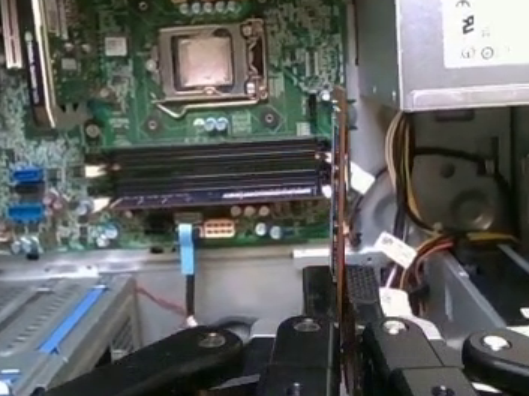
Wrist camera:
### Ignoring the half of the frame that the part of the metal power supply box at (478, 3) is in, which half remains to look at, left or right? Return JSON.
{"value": "left"}

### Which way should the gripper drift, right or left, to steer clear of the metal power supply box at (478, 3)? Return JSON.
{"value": "left"}

